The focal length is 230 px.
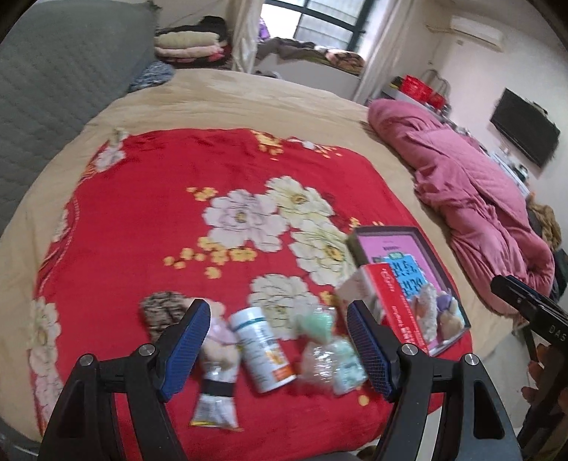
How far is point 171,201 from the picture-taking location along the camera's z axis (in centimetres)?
41.6

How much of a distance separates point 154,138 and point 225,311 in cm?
49.9

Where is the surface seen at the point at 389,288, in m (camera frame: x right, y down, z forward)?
(0.157, 0.085, 0.308)

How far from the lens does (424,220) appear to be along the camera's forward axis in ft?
2.169

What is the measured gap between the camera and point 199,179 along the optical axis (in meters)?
0.477

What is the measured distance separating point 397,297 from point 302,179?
0.377 metres

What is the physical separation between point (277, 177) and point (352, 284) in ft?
1.069

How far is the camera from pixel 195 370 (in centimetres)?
23.5

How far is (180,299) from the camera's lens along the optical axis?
0.897 ft

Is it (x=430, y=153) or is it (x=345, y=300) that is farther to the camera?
(x=430, y=153)

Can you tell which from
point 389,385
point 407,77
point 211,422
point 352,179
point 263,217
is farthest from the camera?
point 407,77

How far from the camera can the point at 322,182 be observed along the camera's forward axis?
1.947ft

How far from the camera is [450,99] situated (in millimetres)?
2010

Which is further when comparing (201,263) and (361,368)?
(201,263)

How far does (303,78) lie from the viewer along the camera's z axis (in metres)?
2.464

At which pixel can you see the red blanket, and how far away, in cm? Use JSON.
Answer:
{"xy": [154, 218], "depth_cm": 37.6}

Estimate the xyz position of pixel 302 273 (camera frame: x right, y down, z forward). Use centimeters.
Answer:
(3.2, 7.3, 38.4)

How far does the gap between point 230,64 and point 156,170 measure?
5.421 feet
